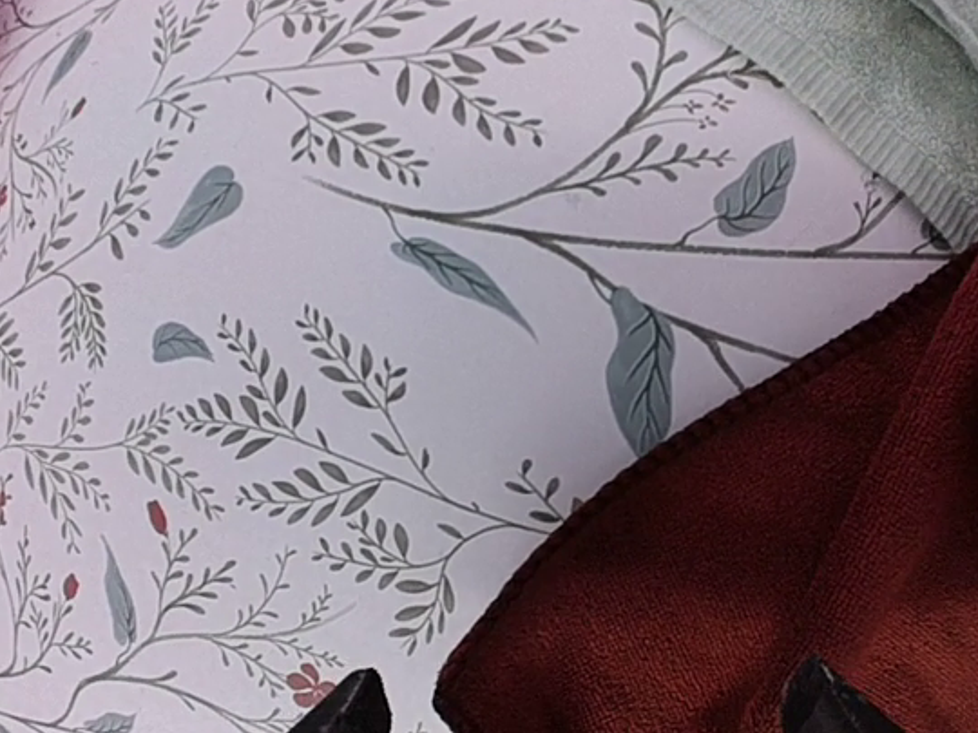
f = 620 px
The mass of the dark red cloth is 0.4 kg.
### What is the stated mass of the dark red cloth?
The stated mass of the dark red cloth is 0.4 kg.

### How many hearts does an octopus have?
An octopus has three hearts.

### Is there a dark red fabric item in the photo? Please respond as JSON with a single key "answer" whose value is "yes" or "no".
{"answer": "yes"}

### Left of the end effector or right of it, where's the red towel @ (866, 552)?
Right.

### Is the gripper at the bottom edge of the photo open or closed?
The gripper is open, as its two dark fingertips are clearly apart.

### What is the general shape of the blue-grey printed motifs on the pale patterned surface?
They are leaf-shaped, and most of them taper to a point.

